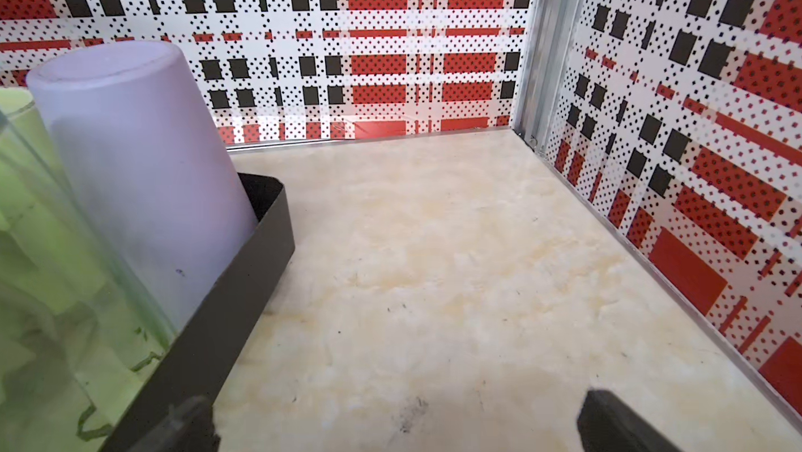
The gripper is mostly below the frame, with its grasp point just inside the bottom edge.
(1) To aim at the lilac tumbler at [141, 159], where should the TCP go, across and up or down (cm)?
Solution: 11.2 cm left, then 3.2 cm up.
(2) In the direction the gripper is pointing, how far off is the lilac tumbler at [141, 159] (cm)?
Solution: 9.5 cm.
